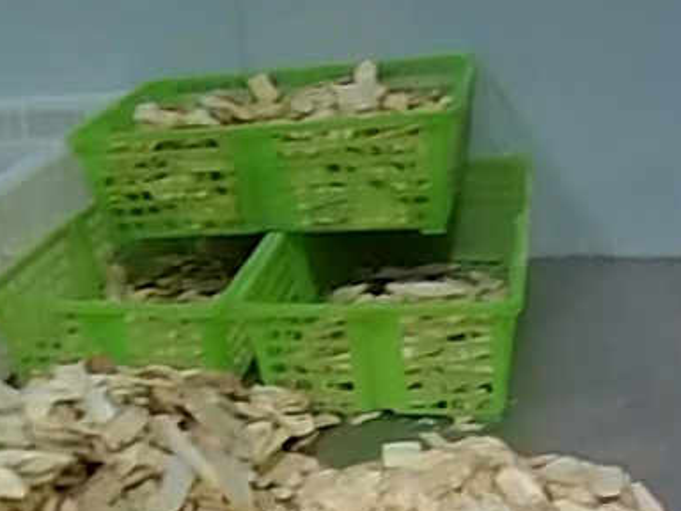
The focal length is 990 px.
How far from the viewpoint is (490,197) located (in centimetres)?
108.9

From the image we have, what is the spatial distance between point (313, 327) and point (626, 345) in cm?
37.7

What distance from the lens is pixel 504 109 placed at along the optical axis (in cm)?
97.1

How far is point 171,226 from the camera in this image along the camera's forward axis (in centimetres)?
90.6

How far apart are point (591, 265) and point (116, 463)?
55.3cm

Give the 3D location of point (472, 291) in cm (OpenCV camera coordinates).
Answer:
(12.5, 3.5, 94.5)

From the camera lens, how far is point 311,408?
2.517 ft

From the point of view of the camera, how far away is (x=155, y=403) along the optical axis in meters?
0.670

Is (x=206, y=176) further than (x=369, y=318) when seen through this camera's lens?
Yes

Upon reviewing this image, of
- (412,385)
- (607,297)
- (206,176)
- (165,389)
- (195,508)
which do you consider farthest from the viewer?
(607,297)

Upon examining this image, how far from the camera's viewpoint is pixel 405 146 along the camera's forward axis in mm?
837

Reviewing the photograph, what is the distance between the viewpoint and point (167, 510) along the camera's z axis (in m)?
0.608

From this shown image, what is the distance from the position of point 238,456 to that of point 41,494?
0.582ft

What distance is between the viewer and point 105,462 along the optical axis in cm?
61.3

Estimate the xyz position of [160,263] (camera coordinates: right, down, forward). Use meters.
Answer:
(-0.204, 0.009, 1.112)

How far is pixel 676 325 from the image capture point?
0.983m

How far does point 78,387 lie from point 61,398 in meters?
0.020

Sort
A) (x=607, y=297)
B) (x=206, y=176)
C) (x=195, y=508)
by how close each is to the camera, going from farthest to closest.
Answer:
1. (x=607, y=297)
2. (x=206, y=176)
3. (x=195, y=508)

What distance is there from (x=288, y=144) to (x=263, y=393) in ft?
0.718

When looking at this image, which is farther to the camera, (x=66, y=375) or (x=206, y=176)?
(x=206, y=176)

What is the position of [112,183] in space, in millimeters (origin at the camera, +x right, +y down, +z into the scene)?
(-211, -67, 909)

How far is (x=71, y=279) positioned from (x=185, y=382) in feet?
1.035

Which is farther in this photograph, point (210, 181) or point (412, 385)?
point (210, 181)
